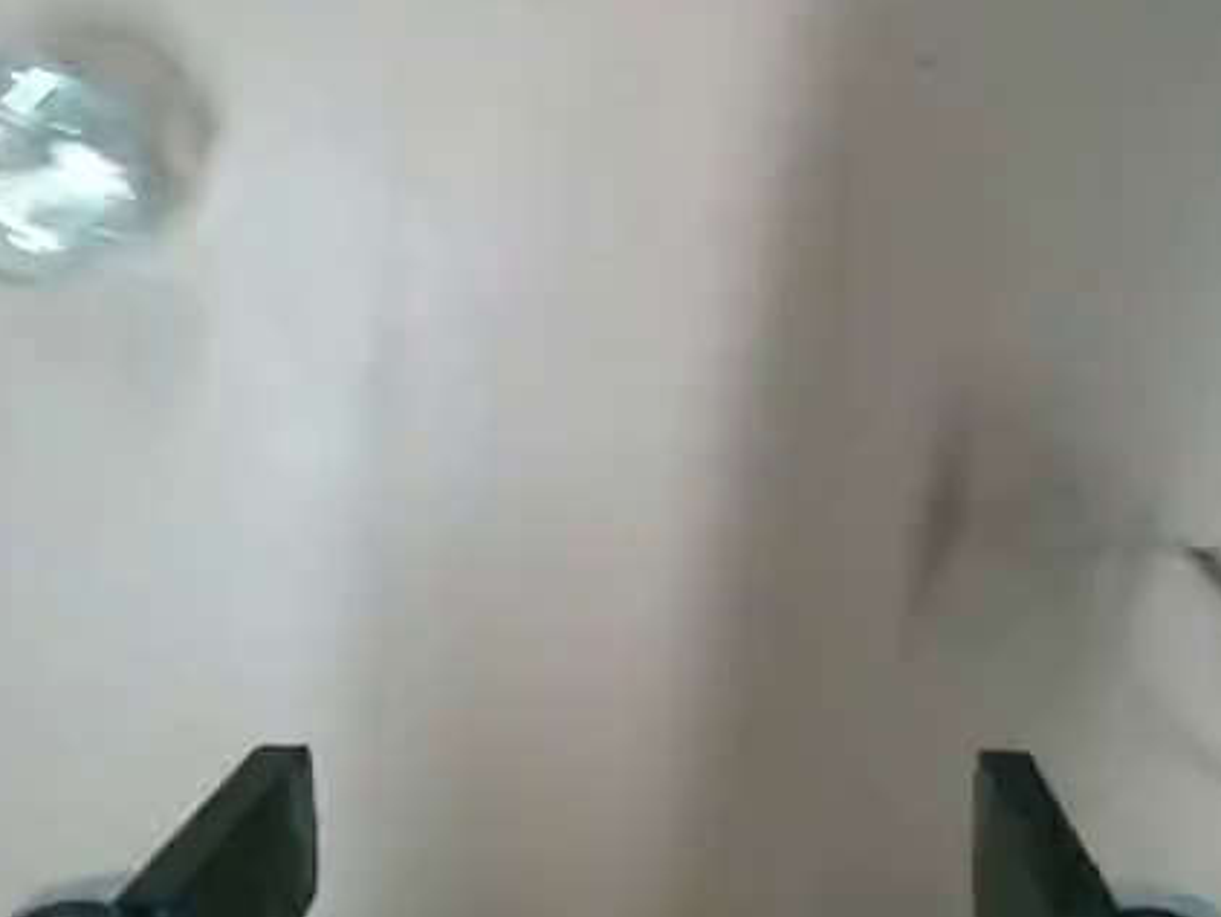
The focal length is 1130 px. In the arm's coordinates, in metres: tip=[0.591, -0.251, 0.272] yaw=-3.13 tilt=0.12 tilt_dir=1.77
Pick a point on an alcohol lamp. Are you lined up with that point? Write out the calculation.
Alcohol lamp: pixel (27, 169)
Going straight down, the gripper lands at: (683, 355)
Offset right in the picture: about -0.236 m
Offset up in the picture: about 0.073 m
Picture right, in the arm's axes = (cos(yaw), sin(yaw)) = (cos(-3.13), sin(-3.13)) = (-1.000, -0.012)
Picture up, in the arm's axes = (-sin(yaw), cos(yaw)) = (0.012, -1.000)
Move = offset right * picture right + offset up * picture up = -0.236 * (-1.000, -0.012) + 0.073 * (0.012, -1.000) = (0.237, -0.070) m
Goal = tip + move = (0.591, -0.251) + (0.237, -0.070) = (0.828, -0.321) m
Length of the move = sqrt(0.237^2 + (-0.070)^2) = 0.247 m
Lined up (within 0.02 m)? 0.247 >= 0.02, so no
